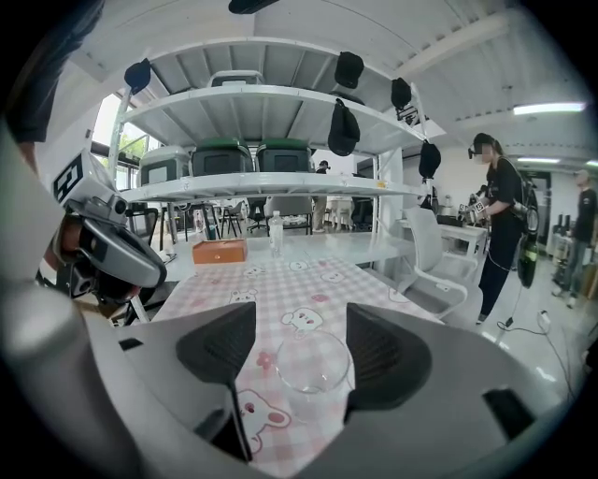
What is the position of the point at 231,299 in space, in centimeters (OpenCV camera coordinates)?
(-19.4, 18.0, 35.2)

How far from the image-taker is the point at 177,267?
1.708ft

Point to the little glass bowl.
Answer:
(313,362)

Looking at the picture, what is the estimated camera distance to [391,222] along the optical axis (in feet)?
4.369

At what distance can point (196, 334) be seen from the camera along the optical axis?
0.145 ft

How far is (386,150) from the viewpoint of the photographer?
3.603 ft

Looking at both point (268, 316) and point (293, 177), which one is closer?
point (268, 316)

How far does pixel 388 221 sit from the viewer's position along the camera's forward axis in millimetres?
1343

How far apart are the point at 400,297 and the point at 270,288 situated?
1.243 ft

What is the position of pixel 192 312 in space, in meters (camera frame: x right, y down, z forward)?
(-0.279, 0.197, 0.283)

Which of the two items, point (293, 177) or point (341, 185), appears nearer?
point (293, 177)

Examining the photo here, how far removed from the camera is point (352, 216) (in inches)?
82.26

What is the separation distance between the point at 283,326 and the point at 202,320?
262mm

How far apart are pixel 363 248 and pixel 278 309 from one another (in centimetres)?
72.7

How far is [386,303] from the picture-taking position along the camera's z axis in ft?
1.010

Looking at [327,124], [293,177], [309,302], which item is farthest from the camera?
[327,124]

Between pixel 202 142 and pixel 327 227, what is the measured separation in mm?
3743

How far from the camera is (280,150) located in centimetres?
65.7
